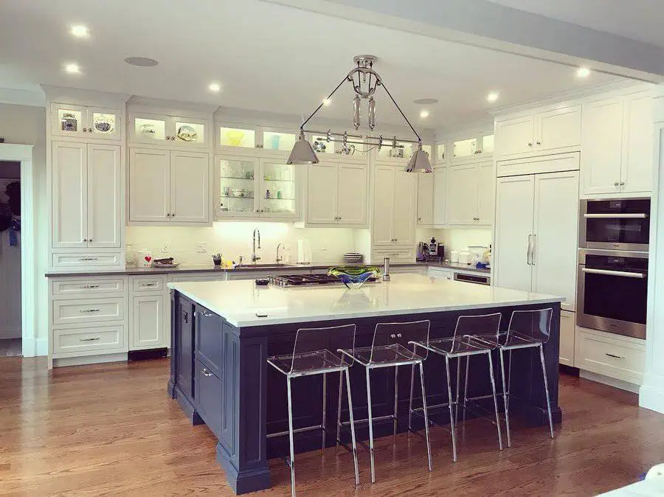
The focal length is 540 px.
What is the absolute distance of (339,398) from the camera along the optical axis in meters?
3.38

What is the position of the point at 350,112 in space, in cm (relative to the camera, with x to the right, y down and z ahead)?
(21, -156, 619)

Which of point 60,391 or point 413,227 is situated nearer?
point 60,391

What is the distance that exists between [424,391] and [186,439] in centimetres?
158

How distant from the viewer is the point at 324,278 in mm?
4461

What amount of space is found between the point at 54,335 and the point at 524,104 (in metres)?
5.18

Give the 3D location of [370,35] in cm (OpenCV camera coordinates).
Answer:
(26, -145, 366)

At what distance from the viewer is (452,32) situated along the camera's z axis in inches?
123

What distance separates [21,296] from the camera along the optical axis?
6.44m

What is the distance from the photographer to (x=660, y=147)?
4.12 metres

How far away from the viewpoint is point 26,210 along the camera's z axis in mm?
5594

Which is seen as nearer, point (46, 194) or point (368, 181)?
point (46, 194)

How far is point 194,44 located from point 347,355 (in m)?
2.48

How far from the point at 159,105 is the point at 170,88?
0.61m

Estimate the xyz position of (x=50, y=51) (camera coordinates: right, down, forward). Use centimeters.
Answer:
(-216, -151, 414)

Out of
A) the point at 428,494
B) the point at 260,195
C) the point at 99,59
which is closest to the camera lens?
the point at 428,494

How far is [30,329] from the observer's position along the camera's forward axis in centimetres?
566

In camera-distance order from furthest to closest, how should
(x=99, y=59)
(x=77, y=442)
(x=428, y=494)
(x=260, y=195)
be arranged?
(x=260, y=195) > (x=99, y=59) > (x=77, y=442) > (x=428, y=494)

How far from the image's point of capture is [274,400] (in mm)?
3285

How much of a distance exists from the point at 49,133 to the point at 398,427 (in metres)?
4.25

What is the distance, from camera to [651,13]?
329 cm

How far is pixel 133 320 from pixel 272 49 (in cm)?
309

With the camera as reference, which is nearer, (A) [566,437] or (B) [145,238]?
(A) [566,437]
